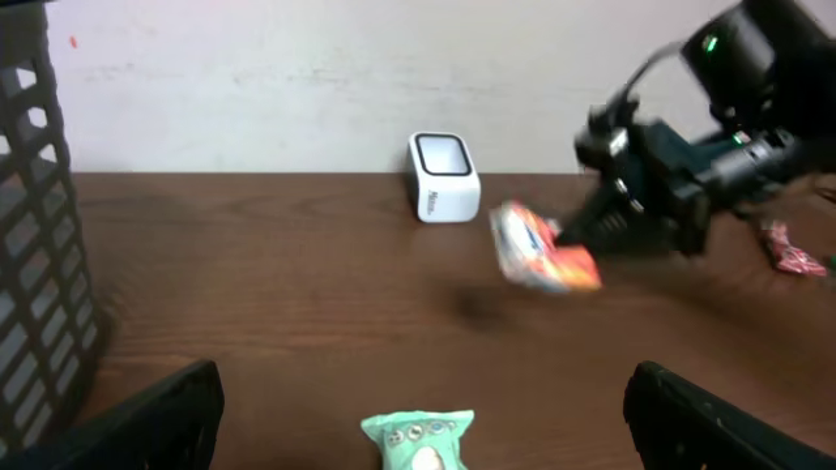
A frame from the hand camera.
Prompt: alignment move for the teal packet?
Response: left by 0.3 centimetres / down by 19.4 centimetres

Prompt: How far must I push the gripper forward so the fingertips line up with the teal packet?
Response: ~14.1 centimetres

